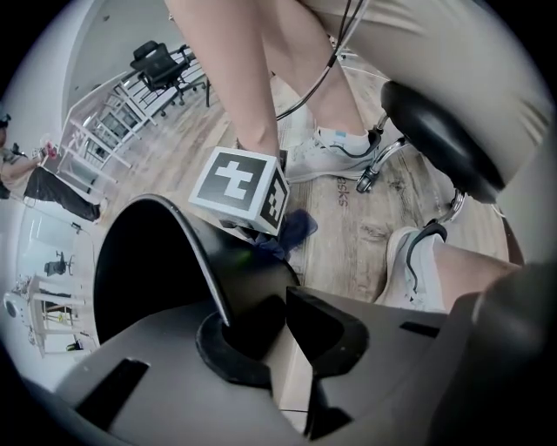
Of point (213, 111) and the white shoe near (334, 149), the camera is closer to the white shoe near (334, 149).
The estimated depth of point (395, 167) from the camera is 30.8 cm.
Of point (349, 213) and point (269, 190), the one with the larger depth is point (349, 213).
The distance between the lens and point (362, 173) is 28.5 cm.
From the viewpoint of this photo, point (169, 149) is 60.8 cm away.
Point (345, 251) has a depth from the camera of 27.1 cm.
